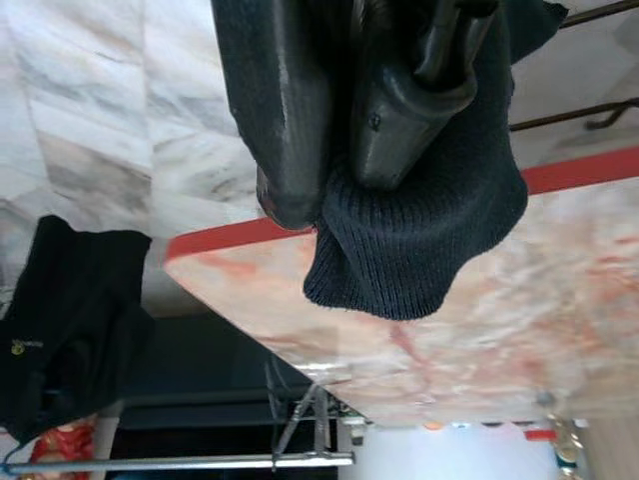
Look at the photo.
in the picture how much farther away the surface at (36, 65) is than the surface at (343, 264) 81 cm
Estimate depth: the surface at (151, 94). 97 cm
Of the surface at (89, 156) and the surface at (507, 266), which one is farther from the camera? The surface at (89, 156)
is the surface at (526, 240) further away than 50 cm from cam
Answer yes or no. No
